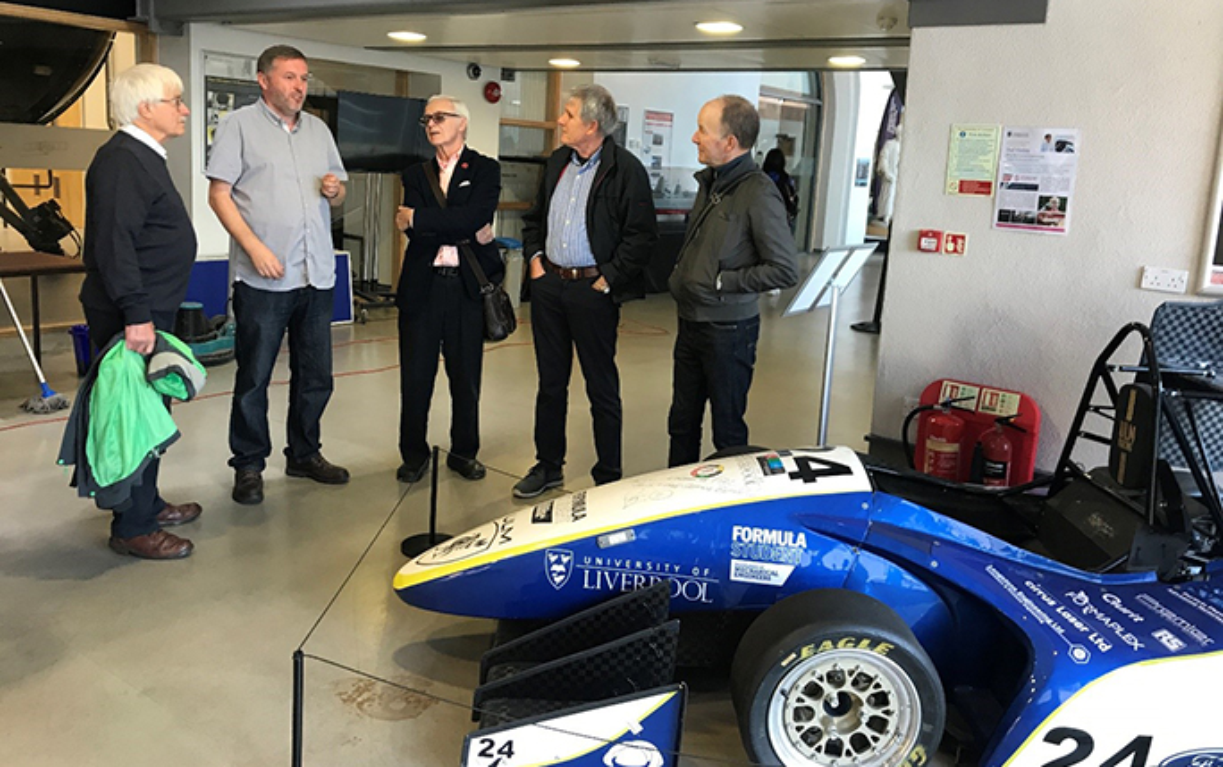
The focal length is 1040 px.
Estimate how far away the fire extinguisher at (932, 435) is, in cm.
400.4
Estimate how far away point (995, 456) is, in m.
3.861
